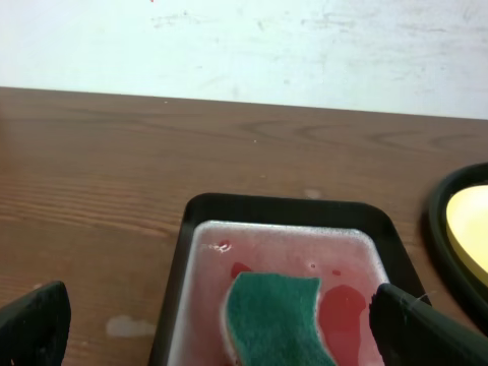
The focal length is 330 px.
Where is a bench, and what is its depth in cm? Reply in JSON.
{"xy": [46, 174], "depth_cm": 41.2}
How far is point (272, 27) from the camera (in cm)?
52.7
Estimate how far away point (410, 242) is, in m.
0.33
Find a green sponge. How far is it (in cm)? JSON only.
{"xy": [275, 315], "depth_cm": 23.2}
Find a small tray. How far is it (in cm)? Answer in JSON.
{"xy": [188, 220], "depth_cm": 31.9}
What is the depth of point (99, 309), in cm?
26.4
